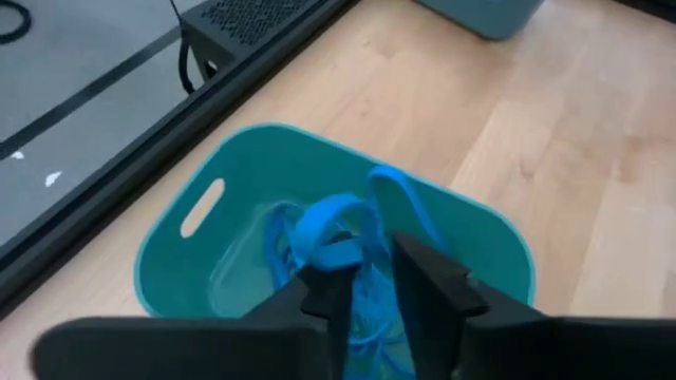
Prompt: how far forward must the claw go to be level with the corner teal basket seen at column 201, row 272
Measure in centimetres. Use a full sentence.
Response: Counting only the direction the gripper points, the corner teal basket seen at column 201, row 272 is ahead of the jaw tips by 5.5 centimetres.

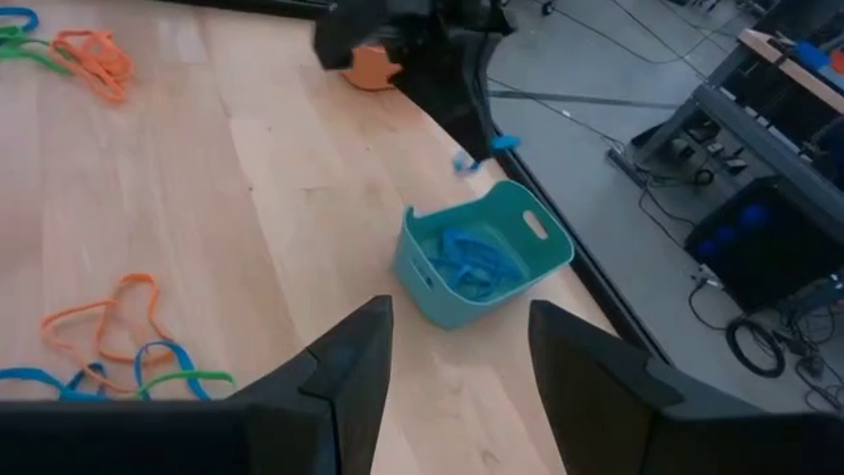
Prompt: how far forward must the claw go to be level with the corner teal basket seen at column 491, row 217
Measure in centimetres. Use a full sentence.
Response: Counting only the direction the gripper points, the corner teal basket seen at column 491, row 217 is ahead of the jaw tips by 32.6 centimetres.

